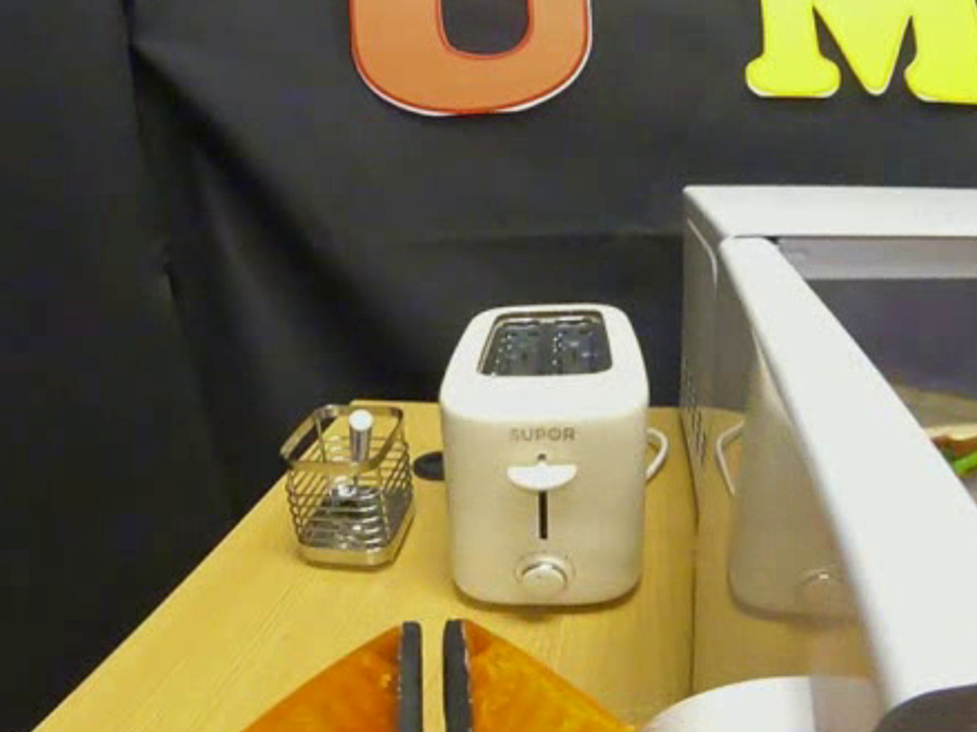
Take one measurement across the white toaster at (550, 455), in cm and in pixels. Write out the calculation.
Actual size ≈ 10.6 cm
Endpoints: (446, 461), (647, 451)
Size in the image = √((647 − 446)² + (461 − 451)²) = 201 px
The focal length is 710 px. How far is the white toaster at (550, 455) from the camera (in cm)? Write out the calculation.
Distance = focal length × actual size / size in the image = 710 × 10.6 / 201 = 37.4 cm
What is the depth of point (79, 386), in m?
0.673
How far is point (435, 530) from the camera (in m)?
0.488
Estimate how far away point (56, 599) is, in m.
0.644
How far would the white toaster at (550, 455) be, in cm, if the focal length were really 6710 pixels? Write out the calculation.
Distance = focal length × actual size / size in the image = 6710 × 10.6 / 201 = 353.9 cm
